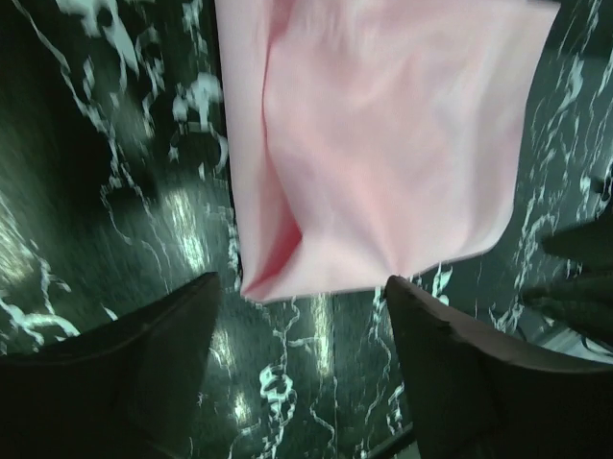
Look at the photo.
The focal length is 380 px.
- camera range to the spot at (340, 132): 199 millimeters.
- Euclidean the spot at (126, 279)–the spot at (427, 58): 189 millimeters.
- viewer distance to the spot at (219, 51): 163 millimeters.
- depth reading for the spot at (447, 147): 209 millimeters.
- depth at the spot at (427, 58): 192 millimeters.
